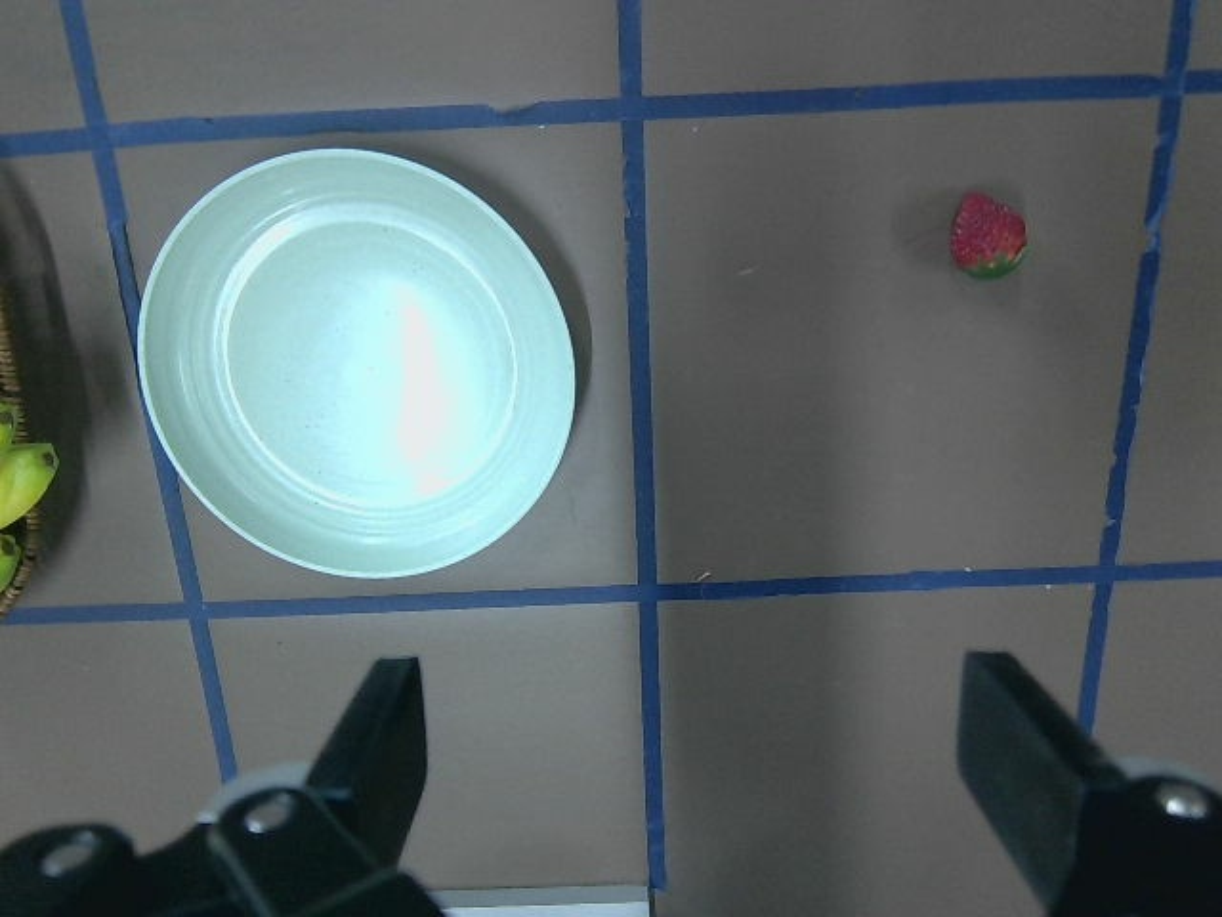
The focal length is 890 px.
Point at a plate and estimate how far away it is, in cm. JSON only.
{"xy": [354, 348], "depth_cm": 42.3}
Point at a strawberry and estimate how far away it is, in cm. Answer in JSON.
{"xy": [990, 230], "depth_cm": 38.7}
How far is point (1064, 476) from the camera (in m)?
0.449
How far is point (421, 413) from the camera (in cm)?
43.2
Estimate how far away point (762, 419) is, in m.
0.439
